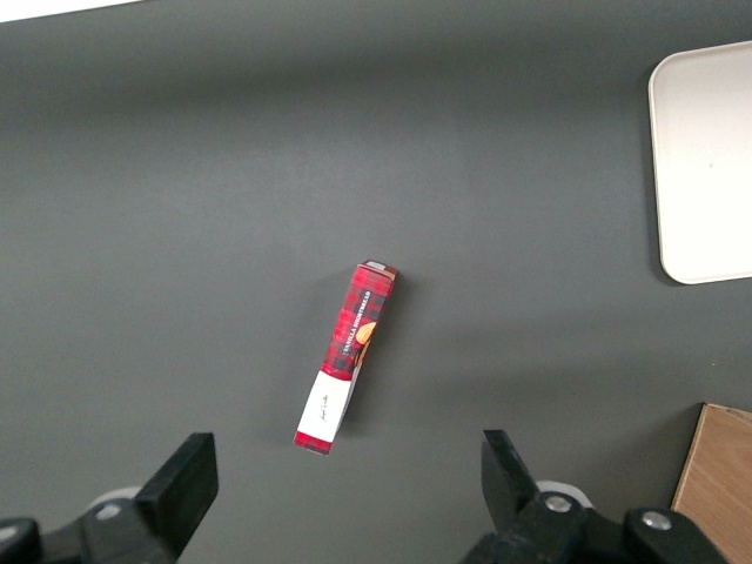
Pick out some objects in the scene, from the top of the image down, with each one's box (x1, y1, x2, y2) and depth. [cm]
white plastic tray: [649, 41, 752, 284], 52.1 cm
red plaid box: [294, 261, 397, 455], 48.1 cm
brown wooden block: [672, 404, 752, 564], 52.0 cm

